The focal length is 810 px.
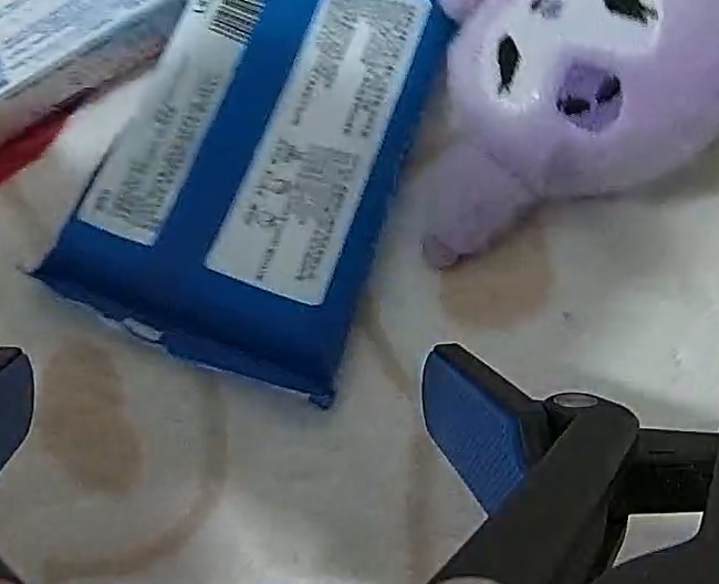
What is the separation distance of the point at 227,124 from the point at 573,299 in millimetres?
97

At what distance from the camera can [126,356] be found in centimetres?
19.8

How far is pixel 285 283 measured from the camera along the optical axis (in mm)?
192

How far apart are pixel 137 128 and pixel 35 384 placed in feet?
0.235

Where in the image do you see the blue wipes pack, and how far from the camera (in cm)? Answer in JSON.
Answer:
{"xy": [253, 144], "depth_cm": 20.4}

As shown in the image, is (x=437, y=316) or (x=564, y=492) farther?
(x=437, y=316)

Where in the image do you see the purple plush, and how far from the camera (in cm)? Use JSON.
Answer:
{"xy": [589, 51], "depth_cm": 17.0}

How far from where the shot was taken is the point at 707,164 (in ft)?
0.642

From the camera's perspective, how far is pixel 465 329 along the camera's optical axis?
0.192m

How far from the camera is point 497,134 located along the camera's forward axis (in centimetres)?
18.7

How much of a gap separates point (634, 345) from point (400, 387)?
0.055 meters

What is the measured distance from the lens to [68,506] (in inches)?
7.30

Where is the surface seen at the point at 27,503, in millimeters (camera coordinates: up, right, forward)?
(-54, -79, 186)

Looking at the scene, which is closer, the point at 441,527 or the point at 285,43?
the point at 441,527

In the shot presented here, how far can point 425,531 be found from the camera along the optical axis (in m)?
0.177

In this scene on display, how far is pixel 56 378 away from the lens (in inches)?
7.78

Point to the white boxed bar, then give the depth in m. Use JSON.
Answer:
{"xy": [59, 40], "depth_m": 0.219}

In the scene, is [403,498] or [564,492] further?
[403,498]

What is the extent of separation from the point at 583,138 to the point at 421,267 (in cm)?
5.0

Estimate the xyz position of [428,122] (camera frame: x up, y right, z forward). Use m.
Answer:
(0.043, 0.018, 0.208)
